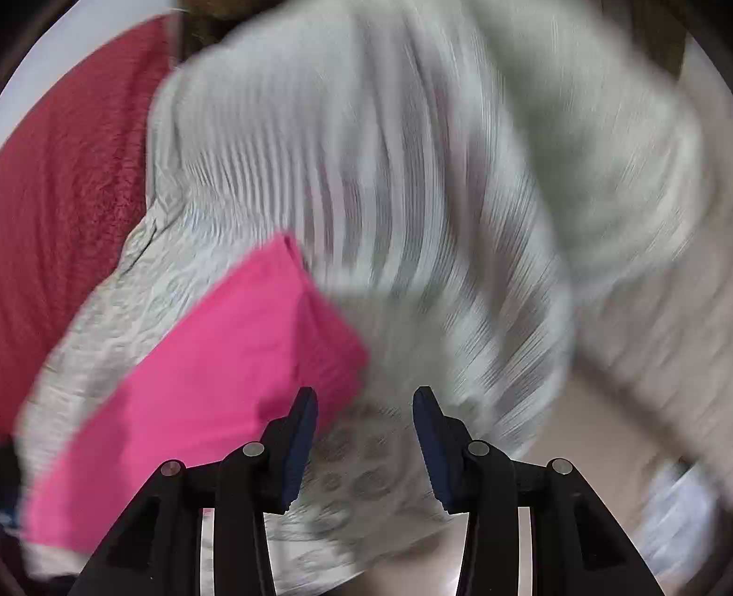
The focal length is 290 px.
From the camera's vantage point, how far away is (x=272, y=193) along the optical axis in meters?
0.262

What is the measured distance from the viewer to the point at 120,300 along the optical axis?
0.370m

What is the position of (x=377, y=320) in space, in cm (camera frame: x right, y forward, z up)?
(0.8, 19.5, -1.5)

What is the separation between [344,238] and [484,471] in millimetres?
196

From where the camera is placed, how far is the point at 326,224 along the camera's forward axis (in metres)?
0.232

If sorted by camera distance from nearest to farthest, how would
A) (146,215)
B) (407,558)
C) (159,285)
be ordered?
(407,558) < (159,285) < (146,215)

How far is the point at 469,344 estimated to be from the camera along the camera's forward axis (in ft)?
0.560

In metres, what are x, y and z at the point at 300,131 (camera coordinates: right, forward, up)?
(-0.052, 0.199, 0.134)

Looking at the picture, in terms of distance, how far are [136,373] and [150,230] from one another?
32.8 cm

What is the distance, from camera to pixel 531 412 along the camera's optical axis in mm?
146

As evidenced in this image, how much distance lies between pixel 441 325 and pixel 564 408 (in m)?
0.159

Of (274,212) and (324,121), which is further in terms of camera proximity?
(274,212)

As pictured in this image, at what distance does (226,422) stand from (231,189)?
27.6cm

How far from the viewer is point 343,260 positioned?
9.04 inches

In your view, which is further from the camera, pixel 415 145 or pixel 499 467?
pixel 415 145

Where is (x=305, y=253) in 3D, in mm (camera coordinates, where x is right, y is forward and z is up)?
(-53, 251, 39)

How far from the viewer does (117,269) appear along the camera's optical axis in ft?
1.350

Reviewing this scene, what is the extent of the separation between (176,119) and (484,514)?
56.9cm

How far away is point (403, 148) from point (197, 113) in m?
0.337

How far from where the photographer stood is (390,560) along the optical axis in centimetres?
13.7

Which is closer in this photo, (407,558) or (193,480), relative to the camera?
(193,480)

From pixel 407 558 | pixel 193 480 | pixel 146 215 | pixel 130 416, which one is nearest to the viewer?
pixel 193 480

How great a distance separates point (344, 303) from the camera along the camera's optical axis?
211 mm
